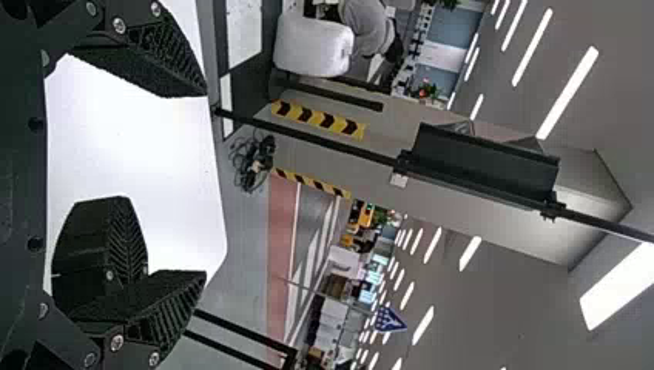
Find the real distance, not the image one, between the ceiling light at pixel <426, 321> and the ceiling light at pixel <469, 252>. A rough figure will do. Roughly 1909 millimetres
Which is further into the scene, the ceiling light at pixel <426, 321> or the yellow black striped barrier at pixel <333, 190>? The ceiling light
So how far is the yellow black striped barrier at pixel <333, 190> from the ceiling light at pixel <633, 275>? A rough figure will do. Roughly 2135 millimetres
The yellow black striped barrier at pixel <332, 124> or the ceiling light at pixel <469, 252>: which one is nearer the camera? The yellow black striped barrier
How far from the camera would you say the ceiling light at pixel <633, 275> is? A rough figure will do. Roughly 1996 millimetres
